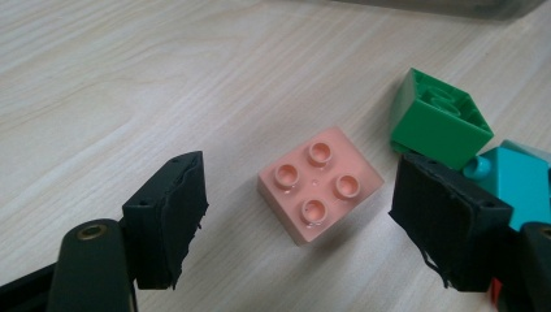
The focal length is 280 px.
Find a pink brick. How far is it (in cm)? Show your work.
Pixel: (322, 178)
Opposite edges: (295, 149), (342, 216)
Size in the image = √((342 − 295)² + (216 − 149)²) = 82 px
Actual size ≈ 3.1 cm
Depth = focal length × actual size / size in the image = 280 × 3.1 / 82 = 10.6 cm
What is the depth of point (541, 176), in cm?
10.2
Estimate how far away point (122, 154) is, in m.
0.124
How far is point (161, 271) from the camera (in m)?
0.067
